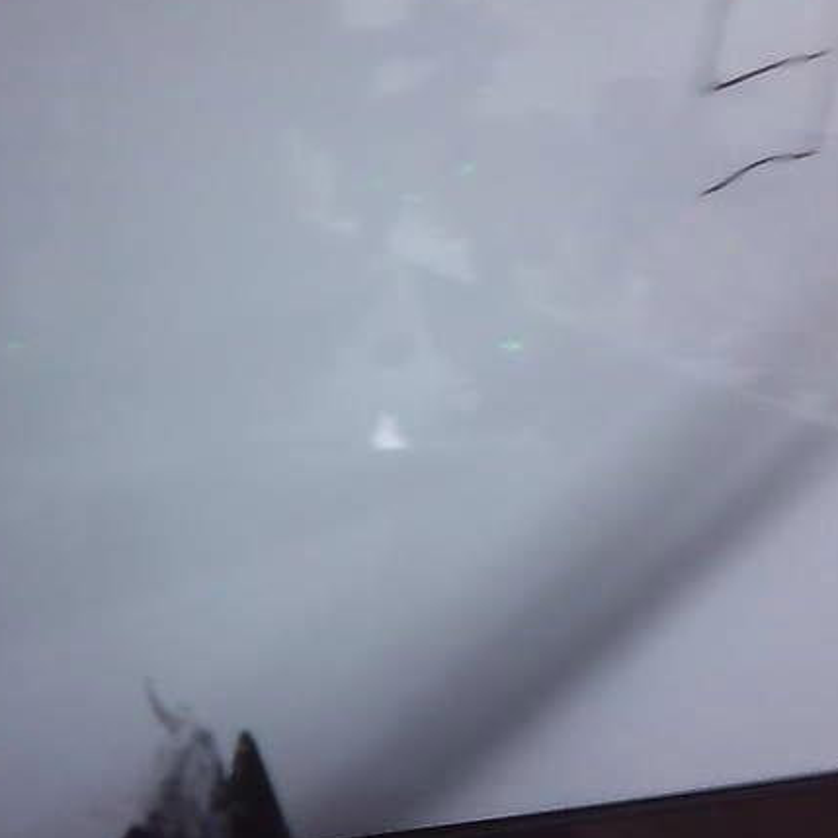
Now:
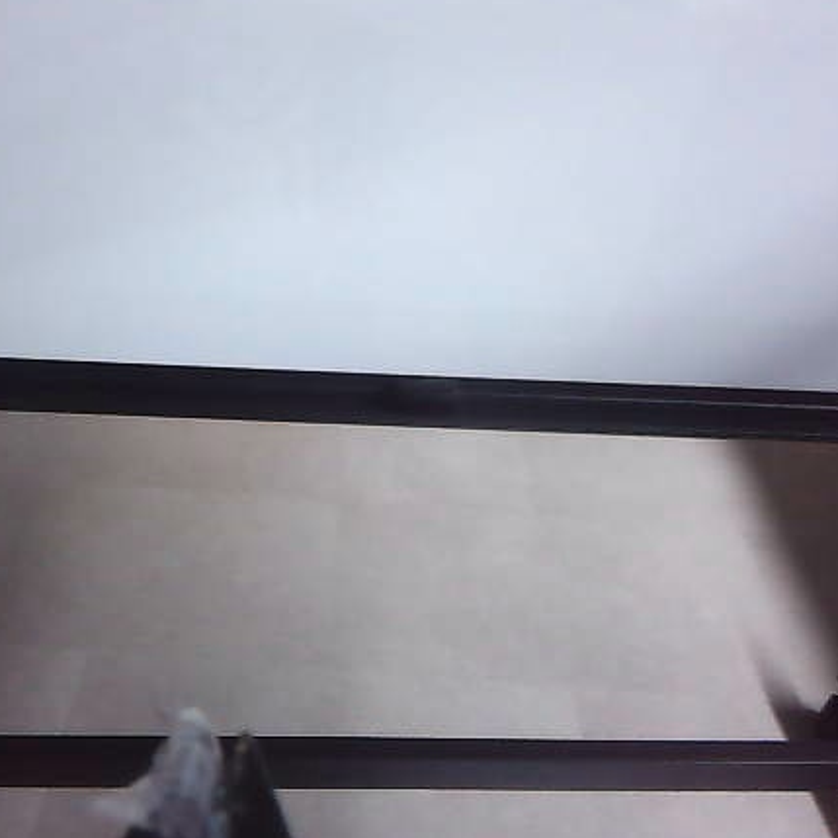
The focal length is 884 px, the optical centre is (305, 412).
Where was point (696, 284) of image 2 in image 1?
[351, 764]
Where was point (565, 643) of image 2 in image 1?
out of view
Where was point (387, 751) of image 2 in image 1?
out of view
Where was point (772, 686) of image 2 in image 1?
out of view
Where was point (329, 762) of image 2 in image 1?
out of view
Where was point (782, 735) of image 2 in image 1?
out of view
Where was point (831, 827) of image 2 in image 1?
out of view
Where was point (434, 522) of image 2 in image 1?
out of view
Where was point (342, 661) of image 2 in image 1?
out of view
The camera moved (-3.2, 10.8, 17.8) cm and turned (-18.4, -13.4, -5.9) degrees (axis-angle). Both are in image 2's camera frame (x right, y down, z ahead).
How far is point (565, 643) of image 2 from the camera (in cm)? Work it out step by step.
In image 1: out of view, so can't triangulate
Depth by eye: about 125.0 cm
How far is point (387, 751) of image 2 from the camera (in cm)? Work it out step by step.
In image 1: out of view, so can't triangulate
Depth by eye: about 73.2 cm
